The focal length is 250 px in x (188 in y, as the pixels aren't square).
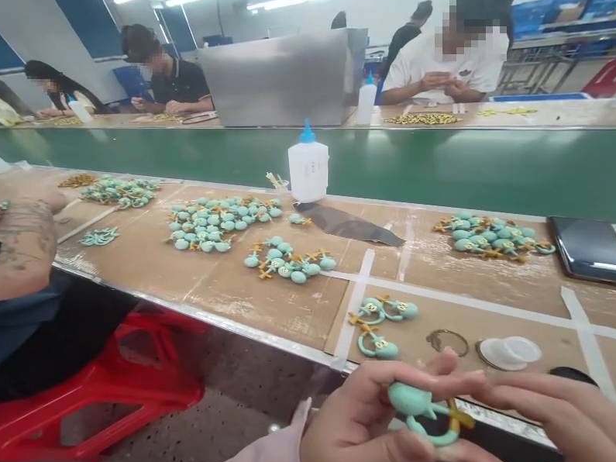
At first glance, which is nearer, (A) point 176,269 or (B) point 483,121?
(A) point 176,269

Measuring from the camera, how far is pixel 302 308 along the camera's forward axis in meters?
0.347

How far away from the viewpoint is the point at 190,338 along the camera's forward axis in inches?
37.51

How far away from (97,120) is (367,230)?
2.340 meters

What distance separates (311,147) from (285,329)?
422 mm

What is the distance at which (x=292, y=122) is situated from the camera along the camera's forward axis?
1.097 metres

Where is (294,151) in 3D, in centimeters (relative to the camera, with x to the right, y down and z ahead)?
(-2.9, -20.4, 48.8)

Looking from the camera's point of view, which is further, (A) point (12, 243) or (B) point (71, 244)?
(B) point (71, 244)

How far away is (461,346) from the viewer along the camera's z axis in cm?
30.3

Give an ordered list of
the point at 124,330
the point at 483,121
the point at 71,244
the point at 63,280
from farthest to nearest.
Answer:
the point at 483,121, the point at 124,330, the point at 71,244, the point at 63,280

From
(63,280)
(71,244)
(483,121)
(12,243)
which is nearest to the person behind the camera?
(12,243)

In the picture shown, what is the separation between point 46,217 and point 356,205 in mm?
592

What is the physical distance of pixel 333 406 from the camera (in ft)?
0.546

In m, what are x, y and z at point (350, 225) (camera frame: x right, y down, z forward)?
(0.080, -0.013, 0.496)

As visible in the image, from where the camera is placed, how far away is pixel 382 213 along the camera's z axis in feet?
1.723

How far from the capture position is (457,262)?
0.419m

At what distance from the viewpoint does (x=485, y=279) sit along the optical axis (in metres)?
0.388

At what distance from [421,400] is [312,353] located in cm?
17.0

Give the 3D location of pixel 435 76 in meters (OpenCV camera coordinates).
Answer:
(0.495, -0.810, 1.090)

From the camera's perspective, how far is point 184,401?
757 millimetres

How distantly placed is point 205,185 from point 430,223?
0.568 meters

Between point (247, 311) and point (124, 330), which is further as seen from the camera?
point (124, 330)

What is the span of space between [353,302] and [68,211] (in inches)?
31.62
